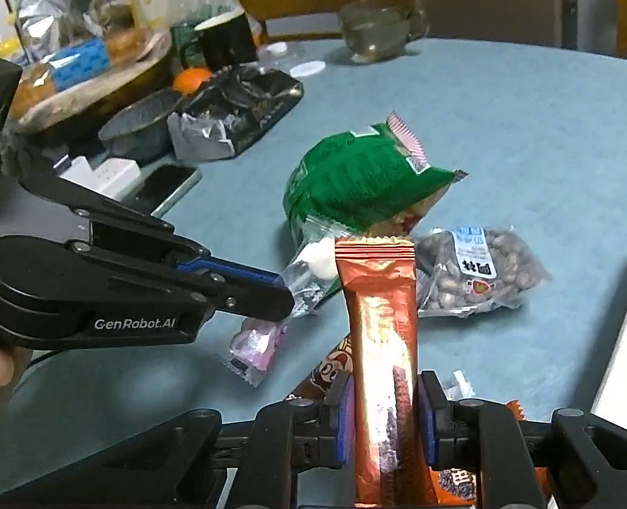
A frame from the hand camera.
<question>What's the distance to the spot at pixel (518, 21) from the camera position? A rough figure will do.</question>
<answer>about 946 millimeters</answer>
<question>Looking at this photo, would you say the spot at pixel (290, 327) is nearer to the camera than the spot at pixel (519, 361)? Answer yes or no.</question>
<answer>no</answer>
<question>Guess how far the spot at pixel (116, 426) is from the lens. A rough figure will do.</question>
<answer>about 274 millimeters</answer>
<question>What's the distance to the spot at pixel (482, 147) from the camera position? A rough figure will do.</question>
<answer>about 389 millimeters</answer>
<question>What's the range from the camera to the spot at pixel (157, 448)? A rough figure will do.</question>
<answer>about 74 millimeters</answer>
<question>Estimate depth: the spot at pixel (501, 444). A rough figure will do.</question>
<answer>about 70 millimeters</answer>
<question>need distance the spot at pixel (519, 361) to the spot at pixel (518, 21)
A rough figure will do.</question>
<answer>about 1060 millimeters</answer>
